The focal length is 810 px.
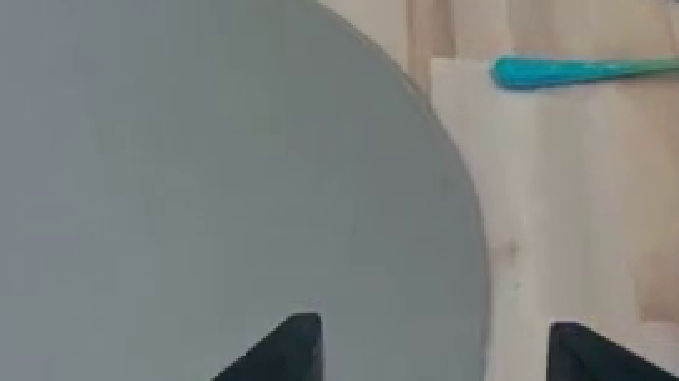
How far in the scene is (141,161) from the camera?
37.3 centimetres

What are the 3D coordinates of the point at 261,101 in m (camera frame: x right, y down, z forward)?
(-0.037, -0.043, 0.395)

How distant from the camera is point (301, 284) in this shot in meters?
0.34

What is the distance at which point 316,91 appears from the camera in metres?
0.40

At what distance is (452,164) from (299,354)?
0.30 metres

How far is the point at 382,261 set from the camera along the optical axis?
0.35 meters

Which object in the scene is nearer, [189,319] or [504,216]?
[189,319]

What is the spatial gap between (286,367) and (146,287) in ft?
0.86

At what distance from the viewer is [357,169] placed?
0.38 metres

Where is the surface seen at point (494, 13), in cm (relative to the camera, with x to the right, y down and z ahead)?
(8.4, -9.5, 43.6)

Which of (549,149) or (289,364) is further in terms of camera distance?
(549,149)

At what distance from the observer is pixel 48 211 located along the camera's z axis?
0.36 meters

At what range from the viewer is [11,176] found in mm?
365

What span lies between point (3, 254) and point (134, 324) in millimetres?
65

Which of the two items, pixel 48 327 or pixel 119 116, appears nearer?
pixel 48 327

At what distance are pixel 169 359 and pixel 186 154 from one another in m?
0.10

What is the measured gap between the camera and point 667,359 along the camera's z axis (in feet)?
1.09

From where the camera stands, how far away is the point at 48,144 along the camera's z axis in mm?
375

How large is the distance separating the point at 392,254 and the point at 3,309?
0.529 ft

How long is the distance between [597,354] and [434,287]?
255mm

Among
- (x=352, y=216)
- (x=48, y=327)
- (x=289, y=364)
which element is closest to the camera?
(x=289, y=364)

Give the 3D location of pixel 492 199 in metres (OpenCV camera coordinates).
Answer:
(0.071, 0.004, 0.372)

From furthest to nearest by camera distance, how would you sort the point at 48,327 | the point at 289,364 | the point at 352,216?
1. the point at 352,216
2. the point at 48,327
3. the point at 289,364
